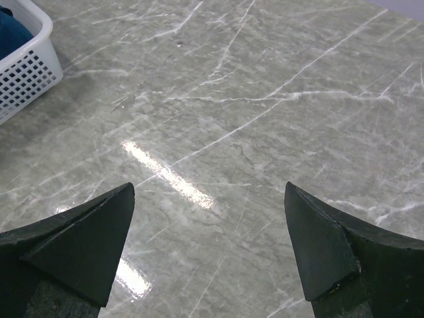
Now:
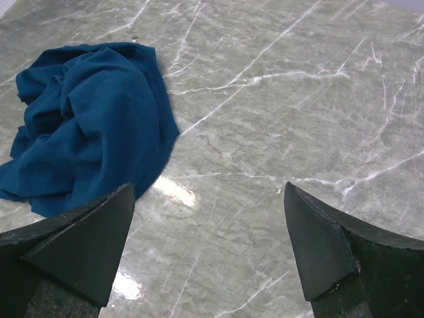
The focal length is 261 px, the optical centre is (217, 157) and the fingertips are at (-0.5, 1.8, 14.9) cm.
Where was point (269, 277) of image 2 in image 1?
[291, 296]
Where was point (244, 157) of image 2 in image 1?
[276, 171]
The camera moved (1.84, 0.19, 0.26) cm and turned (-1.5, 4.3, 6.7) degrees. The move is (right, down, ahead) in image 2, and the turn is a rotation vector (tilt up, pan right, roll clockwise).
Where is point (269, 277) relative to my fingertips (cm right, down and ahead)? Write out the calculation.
Match in image 1: (291, 296)
Lens distortion: small
Without the rotation = (291, 296) rotated by (1.5, -4.3, -6.7) degrees = (284, 277)
Parallax in x = 284 − 269 = 15 px
Pixels from centre = 284 − 217 = 67 px
Depth = (focal length × move right − pixels from centre × move ahead) ÷ parallax = (261 × 1.84 − 67 × 0.26) ÷ 15 = (480.24 − 17.42) ÷ 15 = 462.82 ÷ 15 = 30.9 cm
Right of the camera ≈ 6.3 cm
Down from the camera ≈ 14.3 cm
Offset = (right, down, depth) − fingertips = (6.3, 14.3, 30.9) − (-0.5, 1.8, 14.9) = (6.8, 12.5, 16.0) cm
Is that point where the fingertips would close? no
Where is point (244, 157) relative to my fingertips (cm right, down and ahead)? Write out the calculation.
Match in image 1: (276, 171)
Lens distortion: small
Without the rotation = (276, 171) rotated by (1.5, -4.3, -6.7) degrees = (257, 158)
Parallax in x = 257 − 244 = 13 px
Pixels from centre = 257 − 217 = 40 px
Depth = (focal length × move right − pixels from centre × move ahead) ÷ parallax = (261 × 1.84 − 40 × 0.26) ÷ 13 = (480.24 − 10.4) ÷ 13 = 469.84 ÷ 13 = 36.1 cm
Right of the camera = (x − centre x) × depth ÷ focal length = (244 − 217) × 36.1 ÷ 261 = 3.7 cm
Down from the camera = (y − centre y) × depth ÷ focal length = (157 − 157) × 36.1 ÷ 261 = 0.0 cm
Offset = (right, down, depth) − fingertips = (3.7, 0.0, 36.1) − (-0.5, 1.8, 14.9) = (4.2, -1.8, 21.2) cm
Is that point where the fingertips would close? no
